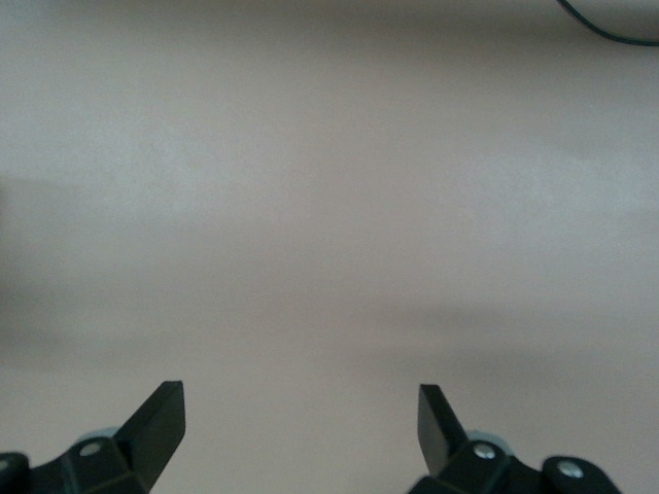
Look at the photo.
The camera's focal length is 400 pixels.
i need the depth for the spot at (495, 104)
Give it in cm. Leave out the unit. 53.7
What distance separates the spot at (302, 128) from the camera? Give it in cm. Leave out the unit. 53.0
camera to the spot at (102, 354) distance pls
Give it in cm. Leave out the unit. 53.7
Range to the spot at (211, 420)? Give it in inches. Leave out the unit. 21.6
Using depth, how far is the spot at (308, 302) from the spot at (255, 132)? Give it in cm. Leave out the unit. 23.8
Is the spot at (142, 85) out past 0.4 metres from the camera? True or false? True.
